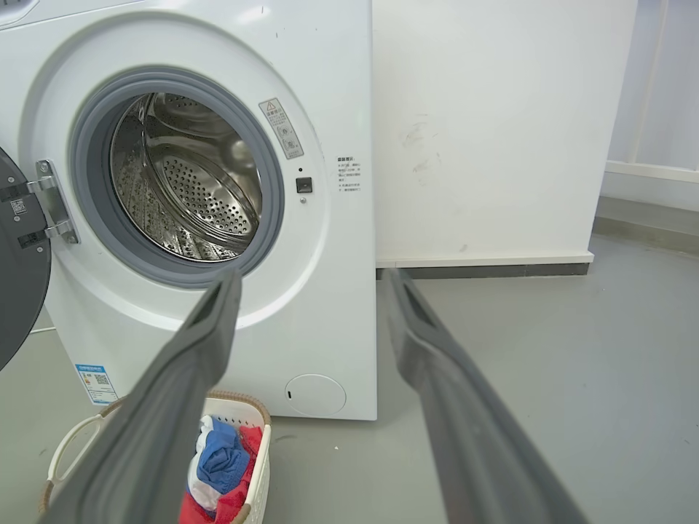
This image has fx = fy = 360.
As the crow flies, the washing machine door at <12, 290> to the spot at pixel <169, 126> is 52.1 centimeters.
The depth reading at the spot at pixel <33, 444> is 65.9 centimeters.
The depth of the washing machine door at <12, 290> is 47.2 centimeters.
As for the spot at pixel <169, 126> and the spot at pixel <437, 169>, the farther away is the spot at pixel <437, 169>.
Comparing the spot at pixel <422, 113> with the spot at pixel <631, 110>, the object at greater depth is the spot at pixel <631, 110>.
